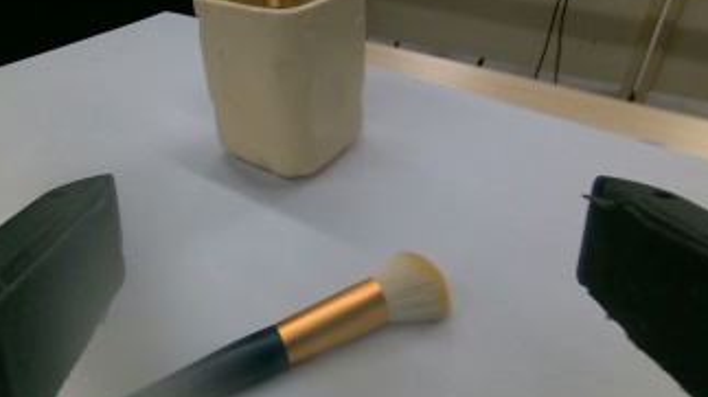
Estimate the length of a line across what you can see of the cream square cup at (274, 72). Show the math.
True size: about 9.4 cm
Endpoints: (207, 72), (362, 72)
Size in pixels = 362 - 207 = 155 px
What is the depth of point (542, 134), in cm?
32.3
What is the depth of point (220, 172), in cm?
31.2
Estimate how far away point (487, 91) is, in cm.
43.0
